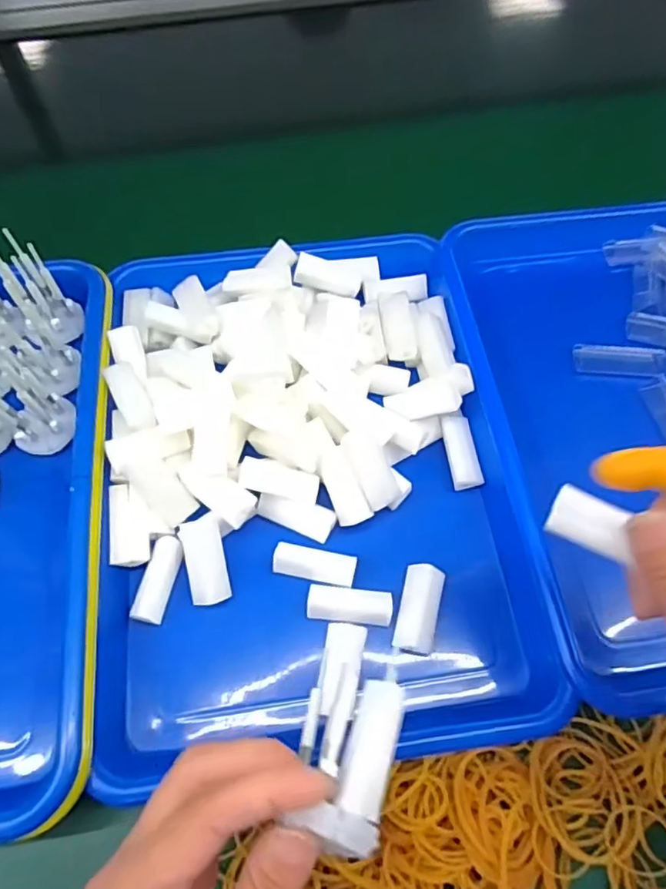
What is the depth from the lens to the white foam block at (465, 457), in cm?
36.9
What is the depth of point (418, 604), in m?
0.316
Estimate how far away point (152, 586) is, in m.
0.325
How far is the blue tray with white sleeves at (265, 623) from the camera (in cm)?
35.0
